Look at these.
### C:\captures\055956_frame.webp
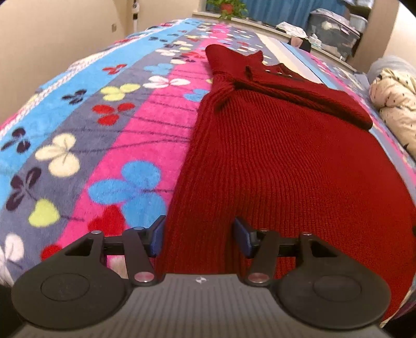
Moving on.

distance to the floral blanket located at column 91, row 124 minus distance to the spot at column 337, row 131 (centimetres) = -9.5
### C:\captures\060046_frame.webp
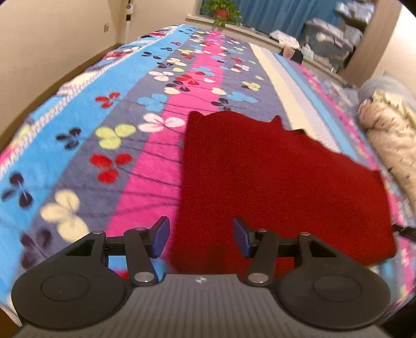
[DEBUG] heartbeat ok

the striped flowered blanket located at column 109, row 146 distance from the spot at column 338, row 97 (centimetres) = 148.9
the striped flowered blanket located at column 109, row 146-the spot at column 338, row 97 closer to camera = striped flowered blanket located at column 109, row 146
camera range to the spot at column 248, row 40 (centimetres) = 162.2
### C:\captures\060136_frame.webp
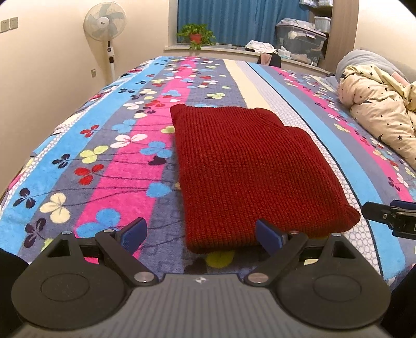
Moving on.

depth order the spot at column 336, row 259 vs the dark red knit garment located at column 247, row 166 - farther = dark red knit garment located at column 247, row 166
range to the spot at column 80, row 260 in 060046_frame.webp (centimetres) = 6.0
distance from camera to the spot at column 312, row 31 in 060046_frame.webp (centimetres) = 157.7
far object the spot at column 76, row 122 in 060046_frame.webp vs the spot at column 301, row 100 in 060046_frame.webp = spot at column 301, row 100 in 060046_frame.webp
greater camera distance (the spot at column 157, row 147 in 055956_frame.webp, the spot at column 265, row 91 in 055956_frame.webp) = spot at column 265, row 91 in 055956_frame.webp
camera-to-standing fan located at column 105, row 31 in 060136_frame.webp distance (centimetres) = 133.0
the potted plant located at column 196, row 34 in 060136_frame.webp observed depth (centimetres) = 179.1
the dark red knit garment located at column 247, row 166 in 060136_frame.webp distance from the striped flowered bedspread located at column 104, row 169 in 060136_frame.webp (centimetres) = 26.3
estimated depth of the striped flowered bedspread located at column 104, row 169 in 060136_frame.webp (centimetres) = 34.0
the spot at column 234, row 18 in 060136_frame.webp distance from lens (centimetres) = 194.5
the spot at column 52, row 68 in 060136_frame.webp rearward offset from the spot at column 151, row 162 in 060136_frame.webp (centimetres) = 66.6
